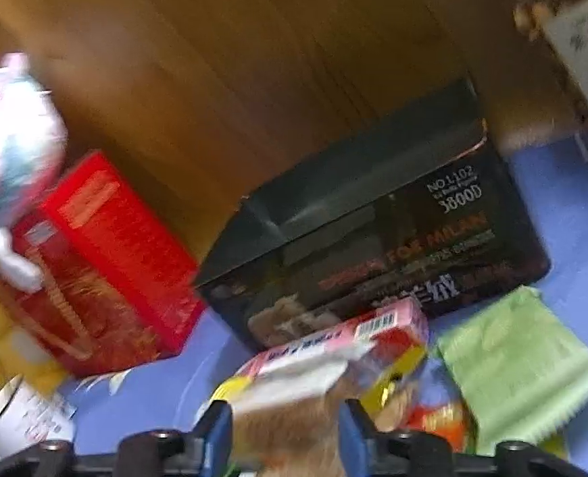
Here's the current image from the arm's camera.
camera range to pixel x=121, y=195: 454mm
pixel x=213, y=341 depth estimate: 404mm
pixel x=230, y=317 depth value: 299mm
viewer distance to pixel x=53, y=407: 462mm
